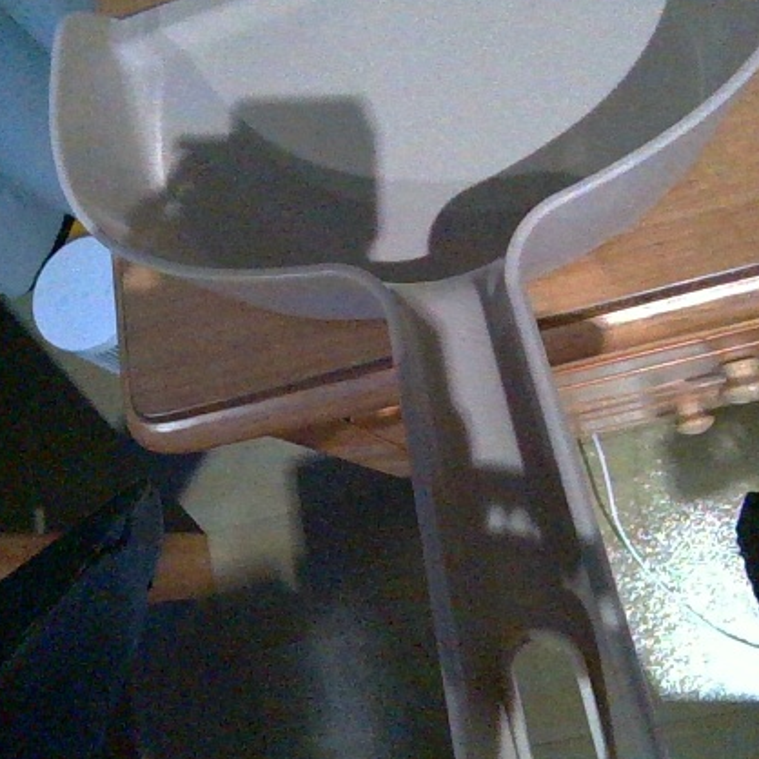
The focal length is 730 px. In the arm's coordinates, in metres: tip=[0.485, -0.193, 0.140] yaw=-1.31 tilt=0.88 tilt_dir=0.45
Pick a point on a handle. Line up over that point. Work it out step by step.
Handle: at (516, 558)
Spot straight below the gripper: (469, 538)
Offset right in the image ≈ 0.008 m
Offset up in the image ≈ -0.004 m
Image right, in the arm's axes = (cos(yaw), sin(yaw)) = (cos(-1.31), sin(-1.31)) = (0.258, -0.966)
Image up, in the arm's axes = (-sin(yaw), cos(yaw)) = (0.966, 0.258)
Move = offset right × image right + offset up × image up = 0.008 × (0.258, -0.966) + (-0.004) × (0.966, 0.258) = (-0.002, -0.009) m
New position = tip + move = (0.485, -0.193) + (-0.002, -0.009) = (0.483, -0.202) m
Length of the move = √((-0.002)² + (-0.009)²) = 0.009 m
Lined up to begin with (within 0.02 m)? 0.009 < 0.02, so yes
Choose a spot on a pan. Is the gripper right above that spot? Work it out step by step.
Pan: at (398, 122)
Spot straight below the gripper: (469, 538)
Offset right in the image ≈ -0.027 m
Offset up in the image ≈ 0.144 m
Image right, in the arm's axes = (cos(yaw), sin(yaw)) = (cos(-1.31), sin(-1.31)) = (0.258, -0.966)
Image up, in the arm's axes = (-sin(yaw), cos(yaw)) = (0.966, 0.258)
Move = offset right × image right + offset up × image up = -0.027 × (0.258, -0.966) + 0.144 × (0.966, 0.258) = (0.132, 0.063) m
New position = tip + move = (0.485, -0.193) + (0.132, 0.063) = (0.617, -0.130) m
Length of the move = √(0.132² + 0.063²) = 0.146 m
Lined up (within 0.02 m)? 0.146 ≥ 0.02, so no
